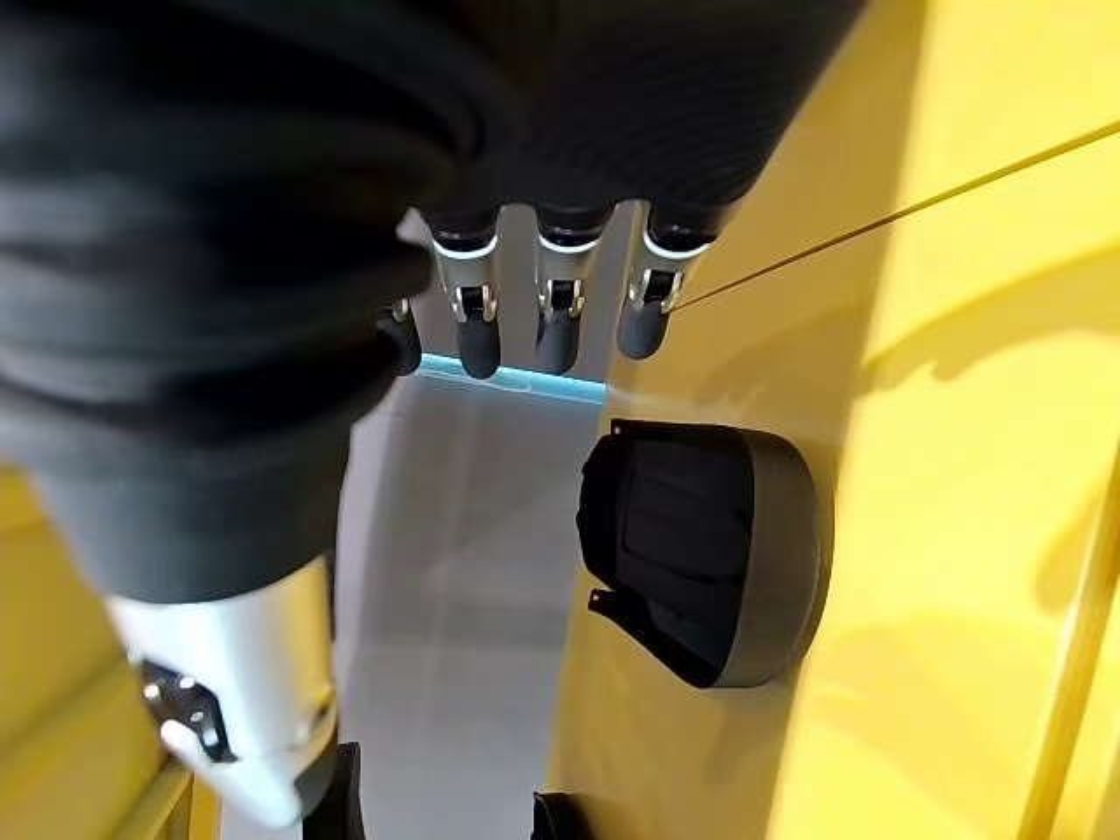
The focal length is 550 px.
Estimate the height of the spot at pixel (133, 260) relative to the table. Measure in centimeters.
26.3

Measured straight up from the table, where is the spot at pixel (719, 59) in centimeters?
20.9

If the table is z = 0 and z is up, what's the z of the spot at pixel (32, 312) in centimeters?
27.2

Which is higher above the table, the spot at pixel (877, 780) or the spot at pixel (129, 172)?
spot at pixel (129, 172)

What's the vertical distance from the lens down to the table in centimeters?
23.9

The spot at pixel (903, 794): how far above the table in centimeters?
0.0

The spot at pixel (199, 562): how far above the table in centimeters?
26.0

